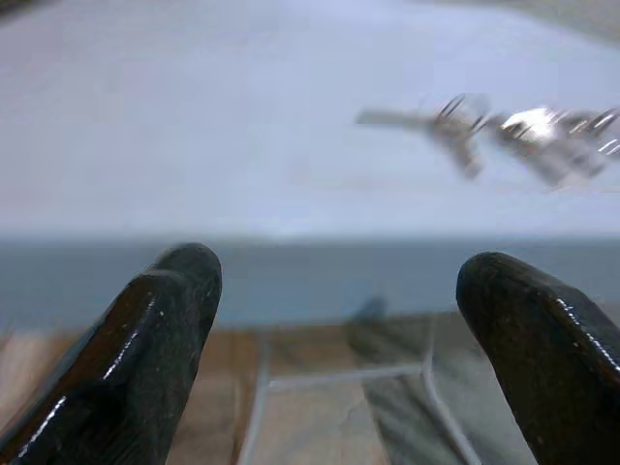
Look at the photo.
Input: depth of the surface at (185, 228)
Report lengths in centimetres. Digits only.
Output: 12.7
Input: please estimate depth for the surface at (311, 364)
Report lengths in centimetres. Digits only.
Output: 93.2
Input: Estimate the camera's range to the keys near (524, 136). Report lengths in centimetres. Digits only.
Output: 21.3
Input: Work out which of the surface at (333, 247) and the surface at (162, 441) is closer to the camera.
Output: surface at (162, 441)
